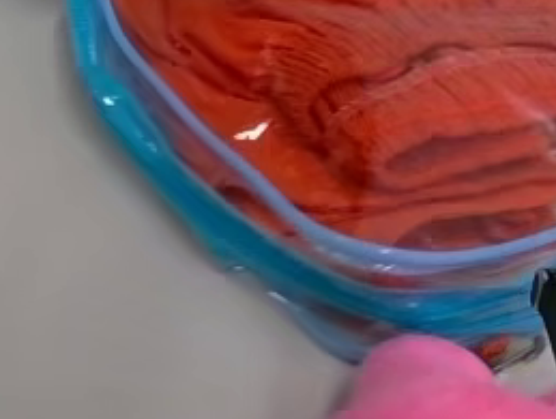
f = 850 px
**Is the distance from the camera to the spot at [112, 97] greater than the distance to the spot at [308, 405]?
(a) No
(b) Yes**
(b)

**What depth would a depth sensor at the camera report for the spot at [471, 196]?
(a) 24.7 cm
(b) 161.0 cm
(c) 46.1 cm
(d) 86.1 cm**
(a)

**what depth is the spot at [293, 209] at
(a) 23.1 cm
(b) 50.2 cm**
(a)

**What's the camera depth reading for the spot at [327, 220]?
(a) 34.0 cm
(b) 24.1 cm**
(b)

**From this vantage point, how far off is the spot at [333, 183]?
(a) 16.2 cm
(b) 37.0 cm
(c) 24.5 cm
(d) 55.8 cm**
(c)

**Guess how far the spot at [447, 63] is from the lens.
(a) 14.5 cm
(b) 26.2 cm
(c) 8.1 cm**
(b)

